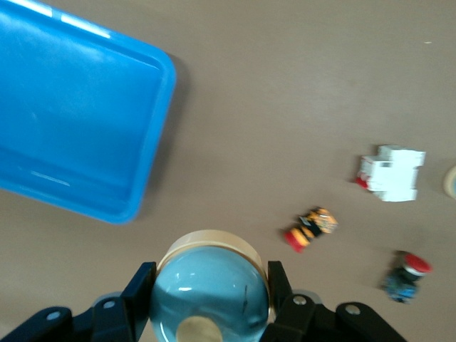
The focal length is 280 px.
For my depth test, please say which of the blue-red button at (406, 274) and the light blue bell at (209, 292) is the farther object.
the blue-red button
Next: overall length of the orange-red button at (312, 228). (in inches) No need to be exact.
approximately 3 in
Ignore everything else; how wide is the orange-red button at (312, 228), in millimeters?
approximately 37 mm
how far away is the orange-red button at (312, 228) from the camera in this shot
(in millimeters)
approximately 421 mm
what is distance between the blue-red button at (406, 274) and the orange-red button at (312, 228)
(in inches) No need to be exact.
approximately 7 in
